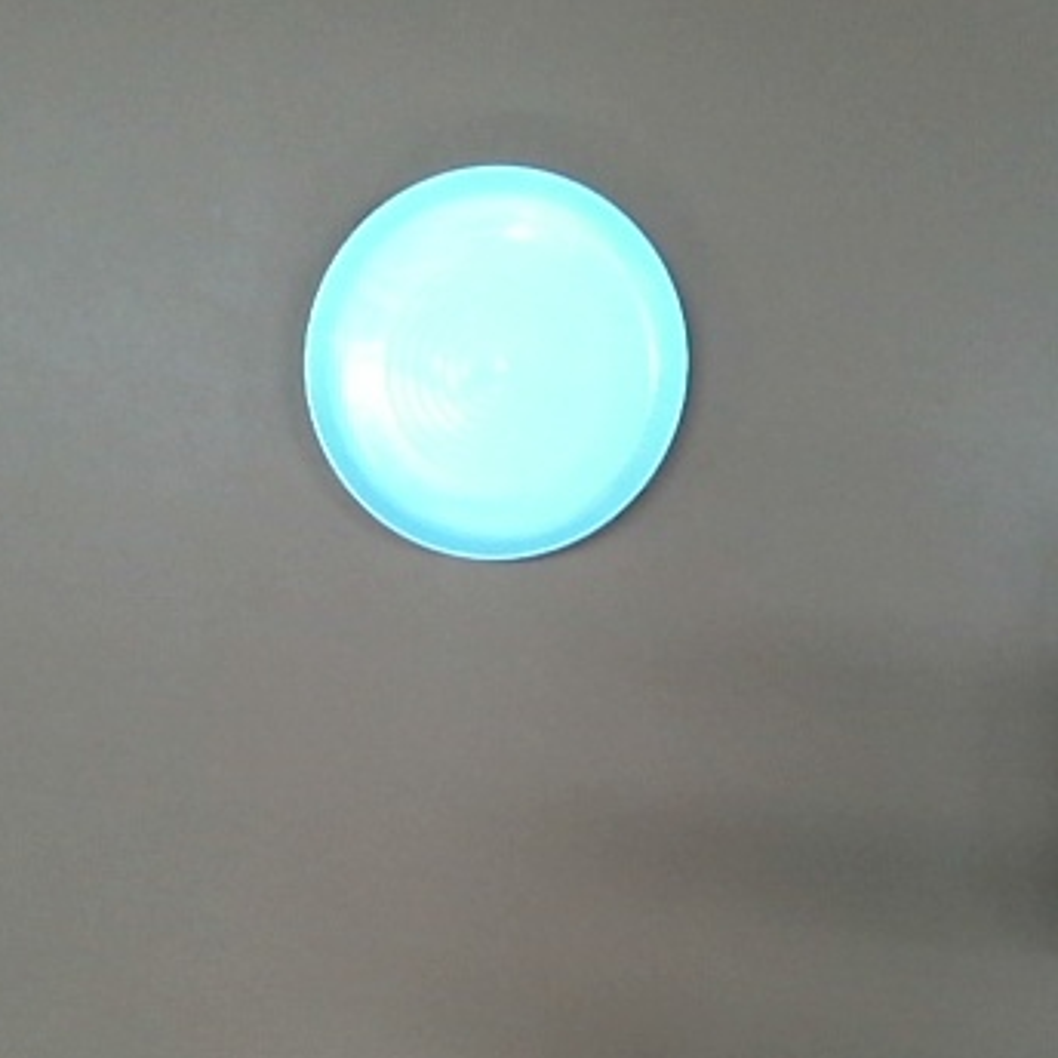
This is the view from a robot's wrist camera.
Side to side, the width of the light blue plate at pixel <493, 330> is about nineteen centimetres.
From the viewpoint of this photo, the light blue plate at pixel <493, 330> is fifty-eight centimetres away.
